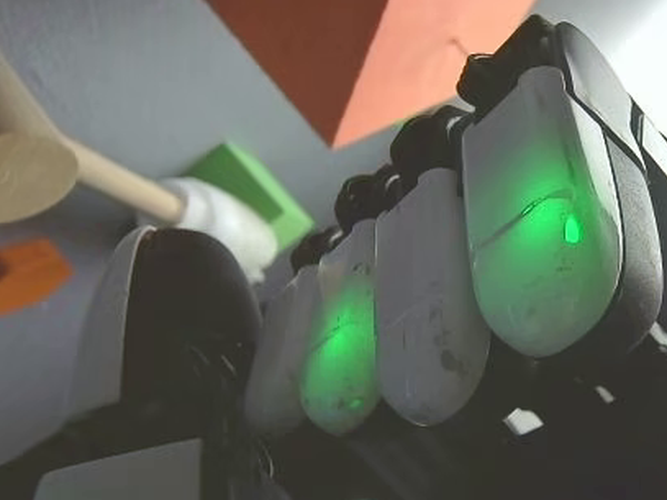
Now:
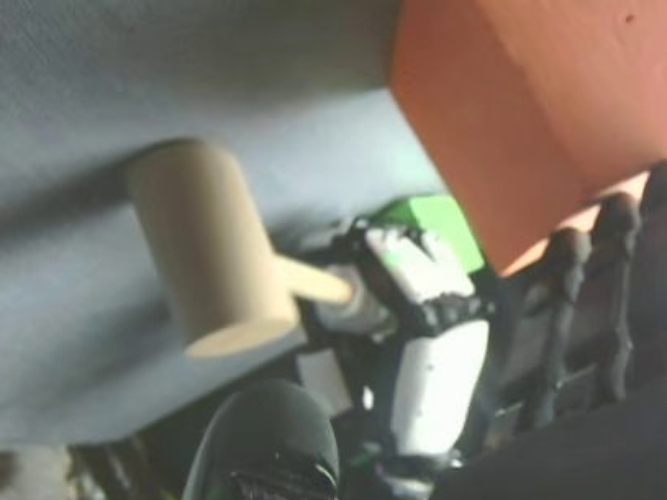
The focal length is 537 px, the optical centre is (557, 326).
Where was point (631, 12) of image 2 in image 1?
out of view
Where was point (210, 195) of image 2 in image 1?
out of view
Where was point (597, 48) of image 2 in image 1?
out of view
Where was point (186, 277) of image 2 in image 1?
out of view
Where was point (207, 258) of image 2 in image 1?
out of view
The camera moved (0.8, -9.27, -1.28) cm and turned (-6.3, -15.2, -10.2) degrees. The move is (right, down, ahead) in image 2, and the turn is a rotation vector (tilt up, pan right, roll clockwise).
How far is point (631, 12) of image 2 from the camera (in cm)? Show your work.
In image 1: out of view, so can't triangulate
Estimated depth ≈ 18.4 cm
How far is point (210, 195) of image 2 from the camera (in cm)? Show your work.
In image 1: out of view, so can't triangulate
Estimated depth ≈ 20.4 cm
